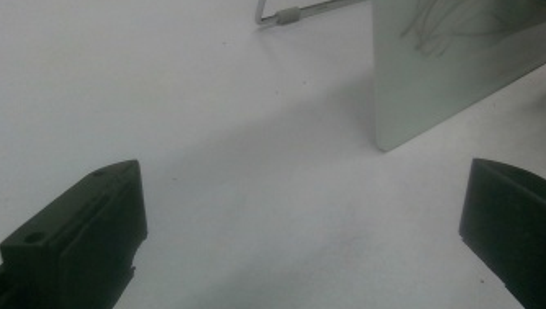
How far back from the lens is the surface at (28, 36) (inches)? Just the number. 9.8
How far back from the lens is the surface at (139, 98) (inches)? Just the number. 8.3
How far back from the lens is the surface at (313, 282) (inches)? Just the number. 5.4
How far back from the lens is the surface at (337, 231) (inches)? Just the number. 6.1
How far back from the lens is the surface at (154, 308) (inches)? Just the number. 5.0
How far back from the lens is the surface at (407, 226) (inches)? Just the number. 6.2
